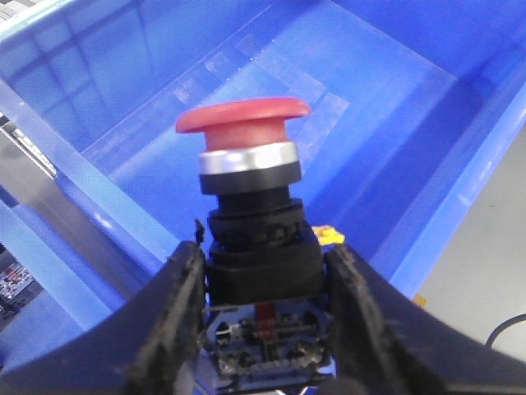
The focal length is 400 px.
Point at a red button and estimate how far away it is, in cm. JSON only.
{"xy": [245, 123], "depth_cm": 10.7}
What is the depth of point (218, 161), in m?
0.107
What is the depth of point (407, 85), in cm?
50.1
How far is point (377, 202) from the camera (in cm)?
42.6
